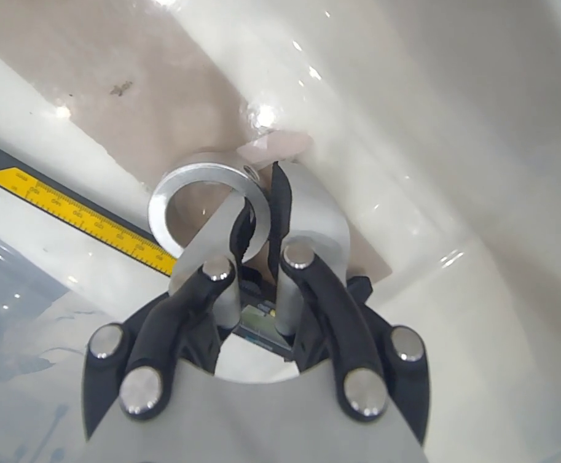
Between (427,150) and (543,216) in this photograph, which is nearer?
(427,150)

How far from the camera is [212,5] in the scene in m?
0.083

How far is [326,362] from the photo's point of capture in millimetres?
68

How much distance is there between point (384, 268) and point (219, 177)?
8.9cm

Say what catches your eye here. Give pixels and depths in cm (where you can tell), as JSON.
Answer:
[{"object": "black-and-yellow ruler", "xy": [45, 196], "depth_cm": 11.2}, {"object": "clear tray", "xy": [421, 34]}, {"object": "metal ring", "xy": [204, 166]}]

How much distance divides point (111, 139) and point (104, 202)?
29 mm

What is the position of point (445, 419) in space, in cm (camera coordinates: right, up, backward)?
(12.1, -13.8, -23.4)

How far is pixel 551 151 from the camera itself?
12.0 cm

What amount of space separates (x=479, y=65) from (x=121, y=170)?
13.9 centimetres

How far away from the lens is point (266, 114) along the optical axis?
103 mm

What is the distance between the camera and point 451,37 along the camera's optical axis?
0.092 m

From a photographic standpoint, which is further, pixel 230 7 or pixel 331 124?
pixel 331 124

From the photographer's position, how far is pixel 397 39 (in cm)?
9.1

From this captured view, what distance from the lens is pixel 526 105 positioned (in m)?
0.107

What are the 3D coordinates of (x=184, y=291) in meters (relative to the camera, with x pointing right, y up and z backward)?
(-0.026, -0.016, -0.080)

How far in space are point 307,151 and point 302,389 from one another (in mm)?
79

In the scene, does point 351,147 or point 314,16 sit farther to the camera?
point 351,147

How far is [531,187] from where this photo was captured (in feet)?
0.422
